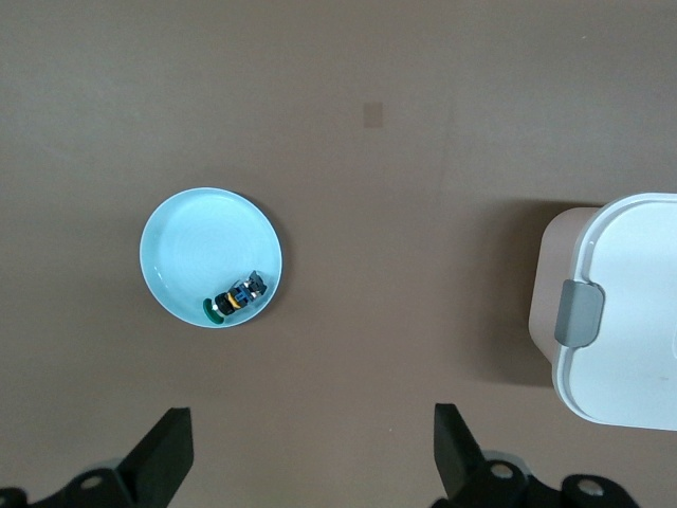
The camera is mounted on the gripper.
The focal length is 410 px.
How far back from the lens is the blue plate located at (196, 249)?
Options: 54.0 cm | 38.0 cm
54.0 cm
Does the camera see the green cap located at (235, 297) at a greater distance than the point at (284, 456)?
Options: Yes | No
No
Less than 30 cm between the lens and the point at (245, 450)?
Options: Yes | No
No
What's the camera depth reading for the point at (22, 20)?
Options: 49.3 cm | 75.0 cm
49.3 cm
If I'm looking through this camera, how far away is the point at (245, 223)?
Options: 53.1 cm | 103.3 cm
53.1 cm
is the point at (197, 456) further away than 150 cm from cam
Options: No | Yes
No
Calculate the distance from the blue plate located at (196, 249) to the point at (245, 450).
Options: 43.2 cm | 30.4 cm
30.4 cm
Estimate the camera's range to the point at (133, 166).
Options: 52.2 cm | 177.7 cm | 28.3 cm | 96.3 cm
52.2 cm
